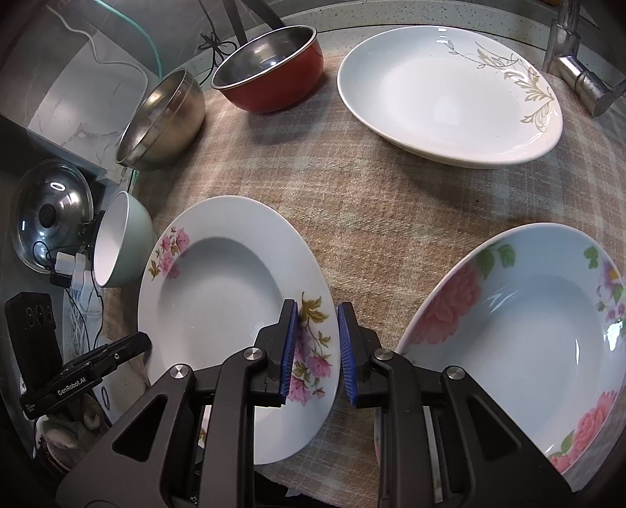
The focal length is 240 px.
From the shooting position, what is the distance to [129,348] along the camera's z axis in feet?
0.504

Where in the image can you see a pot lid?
(51, 215)

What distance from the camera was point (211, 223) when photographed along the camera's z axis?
168 mm

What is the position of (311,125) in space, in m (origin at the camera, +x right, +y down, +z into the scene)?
(-0.002, -0.103, 0.186)

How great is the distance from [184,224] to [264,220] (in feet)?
0.280

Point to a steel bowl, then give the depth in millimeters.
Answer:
(164,121), 186 millimeters

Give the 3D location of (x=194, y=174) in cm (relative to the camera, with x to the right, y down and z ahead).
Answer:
(-13.2, -8.0, 23.3)

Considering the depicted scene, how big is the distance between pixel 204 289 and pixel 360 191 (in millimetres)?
142

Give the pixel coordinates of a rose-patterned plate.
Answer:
[524,335]

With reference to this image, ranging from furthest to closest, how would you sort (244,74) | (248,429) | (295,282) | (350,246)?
(244,74) > (350,246) > (295,282) > (248,429)

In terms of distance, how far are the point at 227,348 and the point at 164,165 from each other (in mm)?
225

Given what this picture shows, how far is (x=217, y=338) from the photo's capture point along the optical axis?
0.167 m

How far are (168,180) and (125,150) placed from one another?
0.093 m

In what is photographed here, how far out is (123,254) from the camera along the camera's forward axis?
17.6cm

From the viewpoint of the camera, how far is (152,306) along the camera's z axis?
18.5 centimetres

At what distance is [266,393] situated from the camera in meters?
0.064

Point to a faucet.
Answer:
[578, 70]

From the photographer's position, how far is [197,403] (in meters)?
0.062

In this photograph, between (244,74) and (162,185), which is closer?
(244,74)

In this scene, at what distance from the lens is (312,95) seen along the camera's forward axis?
19.7 cm

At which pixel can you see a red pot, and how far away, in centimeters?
[270,70], 14.5 centimeters

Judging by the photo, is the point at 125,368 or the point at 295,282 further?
the point at 125,368

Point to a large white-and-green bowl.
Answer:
(117, 242)
